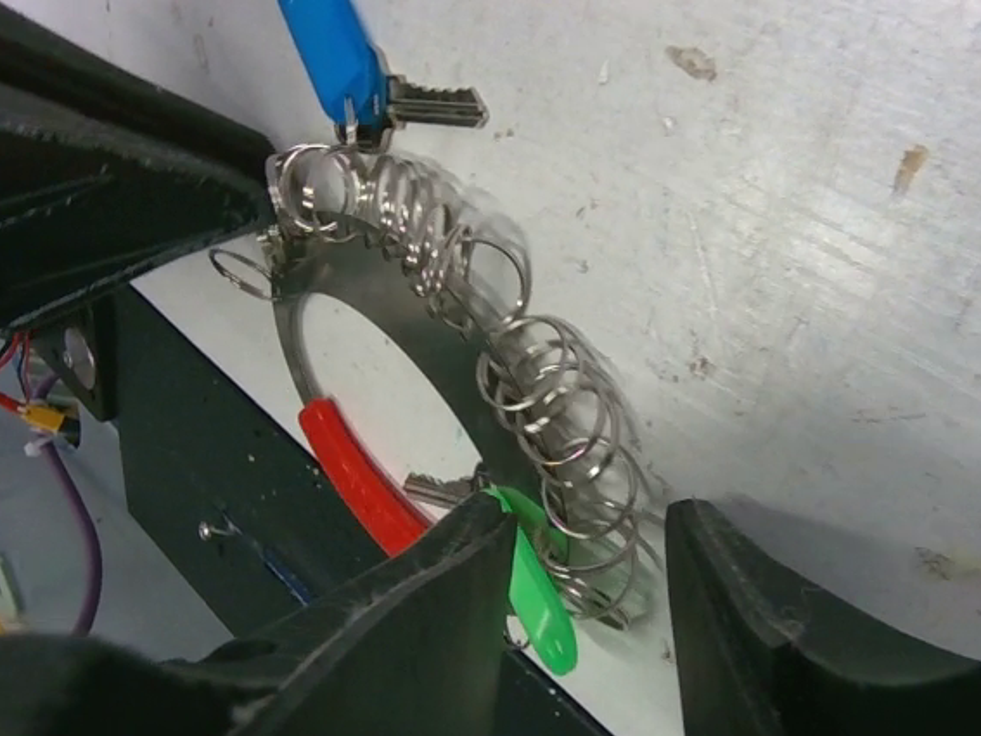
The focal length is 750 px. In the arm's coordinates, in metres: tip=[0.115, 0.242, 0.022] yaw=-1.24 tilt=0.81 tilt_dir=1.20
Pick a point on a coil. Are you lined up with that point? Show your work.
Coil: at (350, 194)
Going straight down, the gripper lands at: (644, 471)
Offset right in the picture ≈ -0.096 m
Offset up in the picture ≈ 0.052 m
Picture right, in the arm's axes = (cos(yaw), sin(yaw)) = (cos(-1.24), sin(-1.24)) = (0.325, -0.946)
Picture up, in the arm's axes = (-sin(yaw), cos(yaw)) = (0.946, 0.325)
Move = offset right * picture right + offset up * picture up = -0.096 * (0.325, -0.946) + 0.052 * (0.946, 0.325) = (0.018, 0.108) m
Goal = tip + move = (0.115, 0.242) + (0.018, 0.108) = (0.133, 0.350) m
Distance to move = sqrt(0.018^2 + 0.108^2) = 0.109 m
Lined up (within 0.02 m)? 0.109 >= 0.02, so no
